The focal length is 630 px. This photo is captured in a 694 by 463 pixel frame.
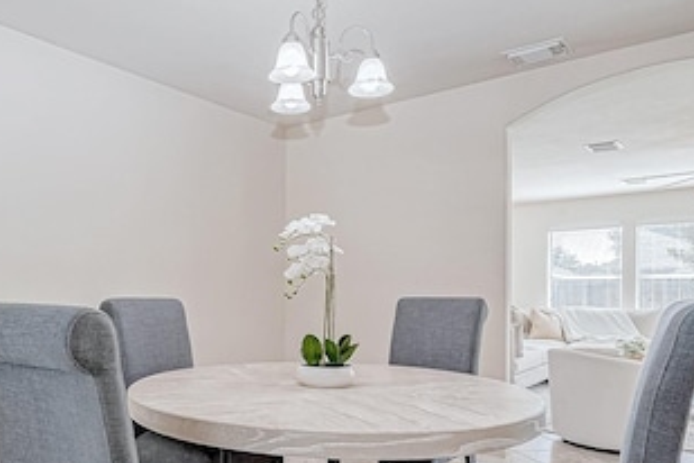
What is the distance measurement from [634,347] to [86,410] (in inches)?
213

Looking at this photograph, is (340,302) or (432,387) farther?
(340,302)

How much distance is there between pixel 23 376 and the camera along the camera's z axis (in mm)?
1138

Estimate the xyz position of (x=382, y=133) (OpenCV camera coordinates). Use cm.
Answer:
(20, -67, 454)

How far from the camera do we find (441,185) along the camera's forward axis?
4300mm

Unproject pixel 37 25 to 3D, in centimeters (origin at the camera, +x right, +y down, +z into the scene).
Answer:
(-148, -99, 280)

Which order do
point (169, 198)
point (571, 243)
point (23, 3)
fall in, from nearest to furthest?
point (23, 3) → point (169, 198) → point (571, 243)

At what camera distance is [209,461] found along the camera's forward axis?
6.67 feet

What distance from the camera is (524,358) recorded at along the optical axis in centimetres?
667

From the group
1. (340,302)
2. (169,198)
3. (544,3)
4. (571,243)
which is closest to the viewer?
(544,3)

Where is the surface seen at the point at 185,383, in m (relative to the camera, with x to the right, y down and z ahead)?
(-0.53, 0.49, 1.94)

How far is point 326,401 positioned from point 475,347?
1.17 metres

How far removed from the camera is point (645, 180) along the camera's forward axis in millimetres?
7966

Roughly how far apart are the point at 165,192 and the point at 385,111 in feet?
5.48

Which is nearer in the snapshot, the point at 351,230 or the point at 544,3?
the point at 544,3

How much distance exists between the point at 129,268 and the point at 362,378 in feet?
6.01

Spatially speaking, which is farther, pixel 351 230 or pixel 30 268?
pixel 351 230

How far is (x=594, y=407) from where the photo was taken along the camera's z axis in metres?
4.25

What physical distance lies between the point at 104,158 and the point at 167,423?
224cm

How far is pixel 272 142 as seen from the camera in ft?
15.7

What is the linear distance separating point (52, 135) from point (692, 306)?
2746mm

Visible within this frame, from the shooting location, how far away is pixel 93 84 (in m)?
3.27

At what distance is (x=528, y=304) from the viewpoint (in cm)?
974
